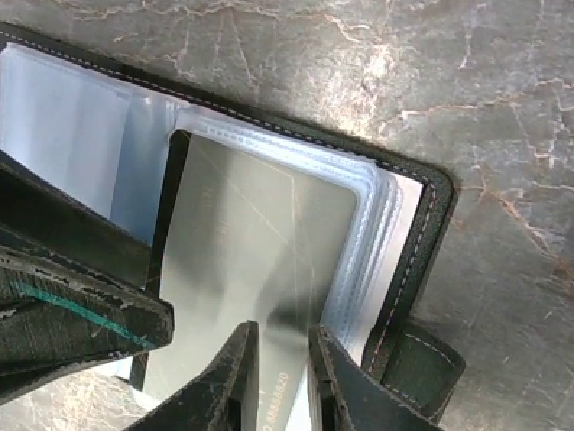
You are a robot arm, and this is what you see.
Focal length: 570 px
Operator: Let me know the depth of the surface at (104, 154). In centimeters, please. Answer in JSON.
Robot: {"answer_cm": 17.8}
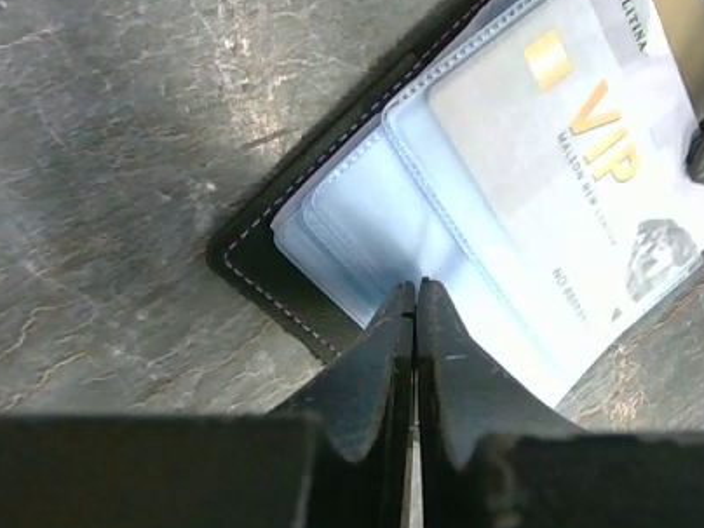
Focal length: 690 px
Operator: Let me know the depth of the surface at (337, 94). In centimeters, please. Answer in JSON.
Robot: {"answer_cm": 13.5}
